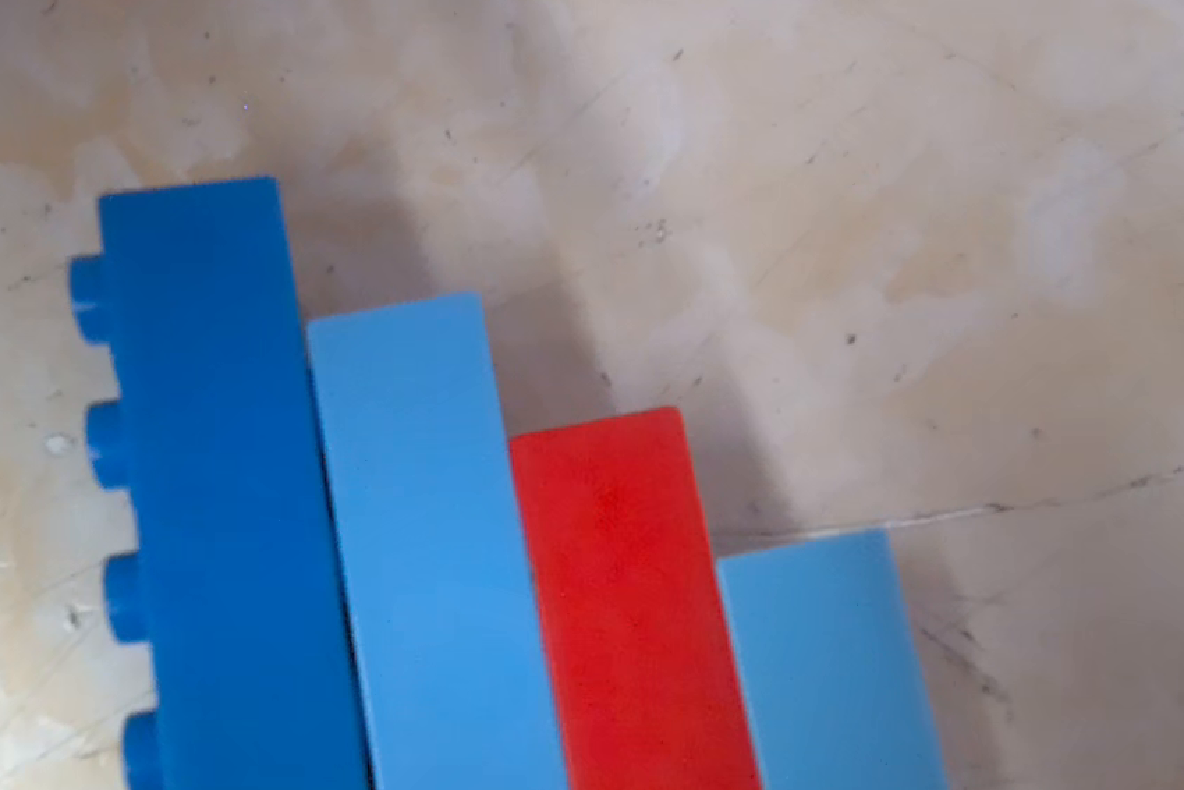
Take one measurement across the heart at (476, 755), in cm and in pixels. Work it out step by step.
Actual size ≈ 8.6 cm
Edge pixels: (130, 779), (932, 724)
Size in pixels = √((932 - 130)² + (779 - 724)²) = 804 px
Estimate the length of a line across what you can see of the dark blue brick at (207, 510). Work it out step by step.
Actual size ≈ 2.0 cm
Edge pixels: (136, 521), (328, 494)
Size in pixels = √((328 - 136)² + (521 - 494)²) = 194 px
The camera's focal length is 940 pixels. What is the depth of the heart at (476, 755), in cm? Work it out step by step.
Depth = focal length · actual size / size in pixels = 940 · 8.6 / 804 = 10.1 cm
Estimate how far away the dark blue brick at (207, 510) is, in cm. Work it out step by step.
Depth = focal length · actual size / size in pixels = 940 · 2.0 / 194 = 9.7 cm
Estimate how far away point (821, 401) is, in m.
0.136
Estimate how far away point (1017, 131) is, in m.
0.144
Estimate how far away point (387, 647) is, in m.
0.099
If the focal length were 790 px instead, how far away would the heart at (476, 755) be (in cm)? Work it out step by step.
Depth = focal length · actual size / size in pixels = 790 · 8.6 / 804 = 8.5 cm
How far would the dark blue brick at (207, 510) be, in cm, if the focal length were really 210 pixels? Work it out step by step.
Depth = focal length · actual size / size in pixels = 210 · 2.0 / 194 = 2.2 cm
